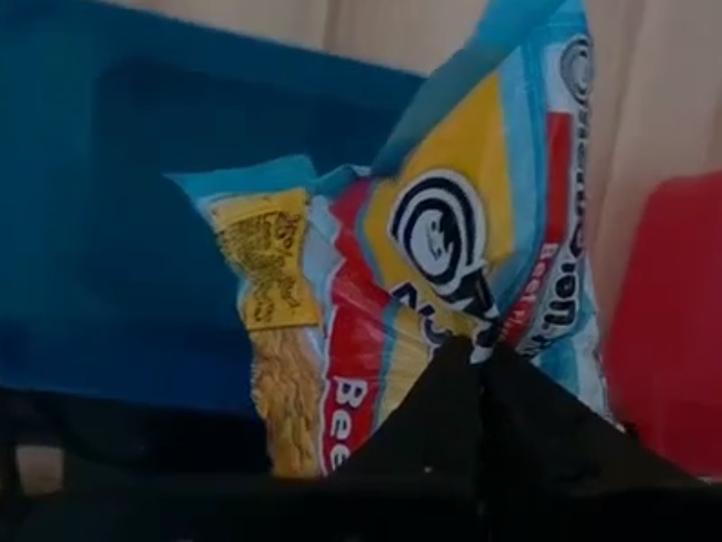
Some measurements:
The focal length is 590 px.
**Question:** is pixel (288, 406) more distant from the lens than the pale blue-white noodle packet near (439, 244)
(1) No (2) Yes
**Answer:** (2) Yes

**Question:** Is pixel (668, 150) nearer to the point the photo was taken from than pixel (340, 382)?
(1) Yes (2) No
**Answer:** (2) No

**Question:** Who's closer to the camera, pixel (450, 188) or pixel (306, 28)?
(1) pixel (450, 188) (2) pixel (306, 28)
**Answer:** (1) pixel (450, 188)

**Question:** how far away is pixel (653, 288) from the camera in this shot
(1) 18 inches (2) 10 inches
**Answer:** (2) 10 inches

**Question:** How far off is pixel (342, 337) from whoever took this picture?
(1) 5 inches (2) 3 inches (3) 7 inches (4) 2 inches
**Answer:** (1) 5 inches

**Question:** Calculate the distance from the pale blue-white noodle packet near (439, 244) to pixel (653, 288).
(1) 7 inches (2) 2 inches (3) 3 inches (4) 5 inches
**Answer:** (1) 7 inches

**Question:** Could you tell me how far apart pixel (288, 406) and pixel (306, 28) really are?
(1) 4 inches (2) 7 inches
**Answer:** (2) 7 inches

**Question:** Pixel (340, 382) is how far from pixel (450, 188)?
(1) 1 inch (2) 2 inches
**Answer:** (2) 2 inches

